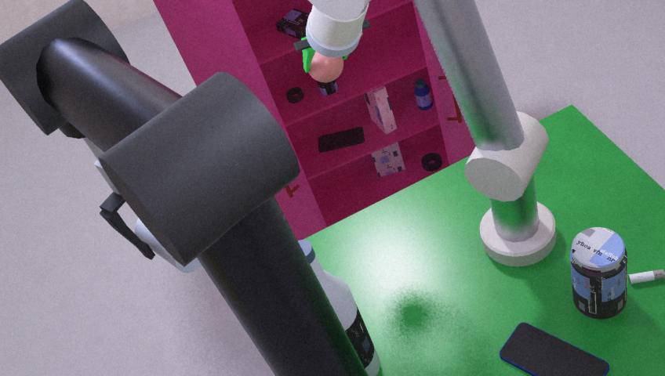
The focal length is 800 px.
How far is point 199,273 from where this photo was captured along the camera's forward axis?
8.334 feet

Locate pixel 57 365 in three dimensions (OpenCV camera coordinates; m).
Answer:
(-0.841, 0.543, 2.442)

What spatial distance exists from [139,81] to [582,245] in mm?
700

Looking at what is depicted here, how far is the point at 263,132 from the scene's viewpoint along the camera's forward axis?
0.561 m

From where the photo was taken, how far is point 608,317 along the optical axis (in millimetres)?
1167

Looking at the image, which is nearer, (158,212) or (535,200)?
(158,212)

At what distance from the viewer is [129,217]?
2.800 m

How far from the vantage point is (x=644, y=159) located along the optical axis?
2383 mm

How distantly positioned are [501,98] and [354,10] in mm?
247

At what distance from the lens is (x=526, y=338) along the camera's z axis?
1.179m

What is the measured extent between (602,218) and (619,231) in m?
0.036

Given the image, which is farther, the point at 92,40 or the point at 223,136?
the point at 92,40

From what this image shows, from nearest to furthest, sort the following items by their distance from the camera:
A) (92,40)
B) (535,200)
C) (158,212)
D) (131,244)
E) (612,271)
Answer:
(158,212)
(92,40)
(612,271)
(535,200)
(131,244)

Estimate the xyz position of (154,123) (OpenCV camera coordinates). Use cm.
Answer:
(-12.6, -4.6, 56.5)

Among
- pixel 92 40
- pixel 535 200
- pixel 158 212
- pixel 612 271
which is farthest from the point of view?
pixel 535 200

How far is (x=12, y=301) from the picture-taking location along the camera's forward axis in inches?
105.23

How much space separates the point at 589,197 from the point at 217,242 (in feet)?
2.947

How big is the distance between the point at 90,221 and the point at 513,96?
1540 mm

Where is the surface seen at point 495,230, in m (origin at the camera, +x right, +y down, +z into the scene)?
(0.263, 0.069, 1.291)

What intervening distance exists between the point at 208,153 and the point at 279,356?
0.750 ft

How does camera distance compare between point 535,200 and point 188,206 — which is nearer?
point 188,206

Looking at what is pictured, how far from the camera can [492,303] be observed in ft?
4.079

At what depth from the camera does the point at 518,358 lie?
3.809 ft
